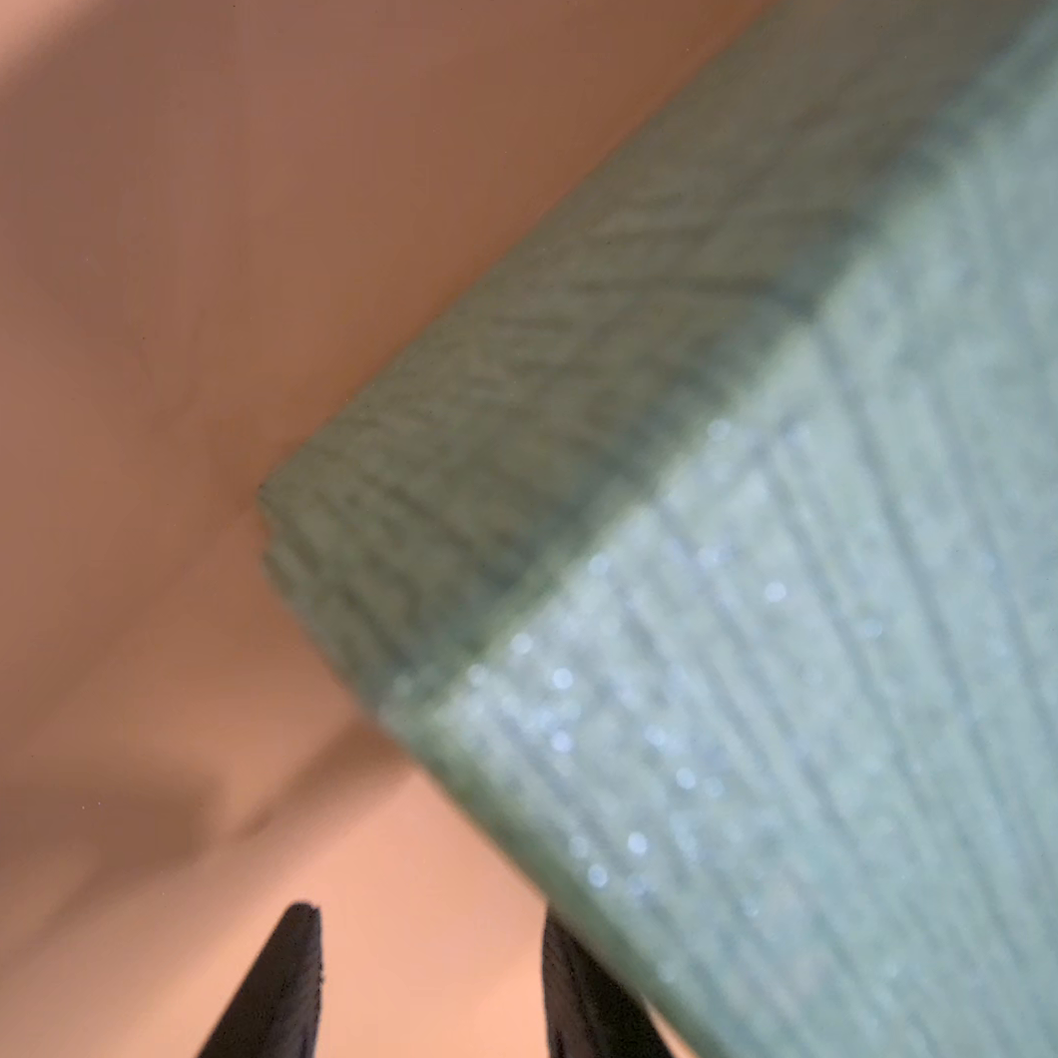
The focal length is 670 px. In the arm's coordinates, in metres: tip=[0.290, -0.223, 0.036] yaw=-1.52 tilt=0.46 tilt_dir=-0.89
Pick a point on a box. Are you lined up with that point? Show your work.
Box: at (934, 663)
Spot straight below the gripper: (384, 855)
Gap right in the picture ~ 0.025 m
Gap up in the picture ~ 0.051 m
Picture right, in the arm's axes = (cos(yaw), sin(yaw)) = (cos(-1.52), sin(-1.52)) = (0.051, -0.999)
Picture up, in the arm's axes = (-sin(yaw), cos(yaw)) = (0.999, 0.051)
Move = gap right * picture right + gap up * picture up = 0.025 * (0.051, -0.999) + 0.051 * (0.999, 0.051) = (0.052, -0.022) m
New position = tip + move = (0.290, -0.223) + (0.052, -0.022) = (0.342, -0.245) m
Length of the move = sqrt(0.052**2 + (-0.022)**2) = 0.056 m
Lined up (within 0.02 m)? 0.056 >= 0.02, so no
